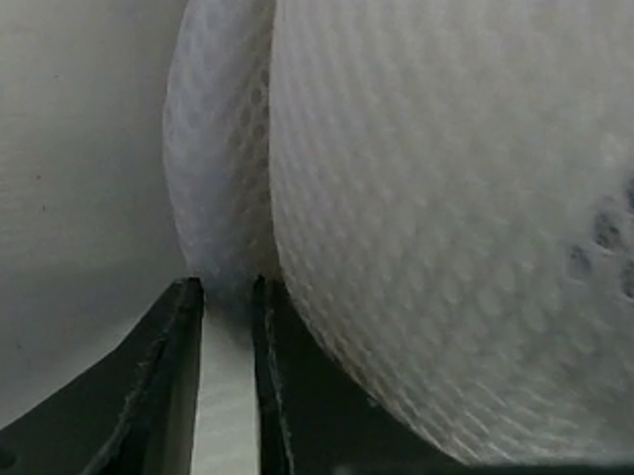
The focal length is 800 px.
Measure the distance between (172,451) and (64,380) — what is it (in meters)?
0.06

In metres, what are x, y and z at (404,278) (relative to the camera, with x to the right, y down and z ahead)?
(0.011, 0.005, 0.103)

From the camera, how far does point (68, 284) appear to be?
14.4 centimetres

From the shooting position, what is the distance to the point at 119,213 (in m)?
0.14

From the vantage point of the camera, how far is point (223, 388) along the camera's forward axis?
0.17 meters

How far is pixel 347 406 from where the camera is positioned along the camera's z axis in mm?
90

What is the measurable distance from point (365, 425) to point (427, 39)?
0.141 feet

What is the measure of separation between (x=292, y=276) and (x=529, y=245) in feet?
0.16

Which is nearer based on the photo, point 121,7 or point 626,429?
point 626,429

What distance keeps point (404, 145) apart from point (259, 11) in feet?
0.15

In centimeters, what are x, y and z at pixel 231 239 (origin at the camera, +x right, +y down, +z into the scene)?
(-1.6, 0.0, 14.7)

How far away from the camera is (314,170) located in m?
0.11

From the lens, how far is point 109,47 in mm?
134

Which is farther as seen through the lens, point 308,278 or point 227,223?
point 227,223

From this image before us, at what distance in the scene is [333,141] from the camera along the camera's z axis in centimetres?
10.6

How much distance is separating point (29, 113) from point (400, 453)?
8.6cm

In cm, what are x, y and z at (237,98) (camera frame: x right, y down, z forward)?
(-1.4, -2.4, 13.4)

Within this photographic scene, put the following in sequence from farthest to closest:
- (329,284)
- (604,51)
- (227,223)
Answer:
(227,223)
(329,284)
(604,51)

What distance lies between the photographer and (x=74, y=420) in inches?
3.31

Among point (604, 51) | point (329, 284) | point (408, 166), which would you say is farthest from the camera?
point (329, 284)

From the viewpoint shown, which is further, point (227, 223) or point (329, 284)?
point (227, 223)

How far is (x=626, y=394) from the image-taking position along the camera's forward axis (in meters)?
0.09

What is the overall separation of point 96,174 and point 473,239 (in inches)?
2.98
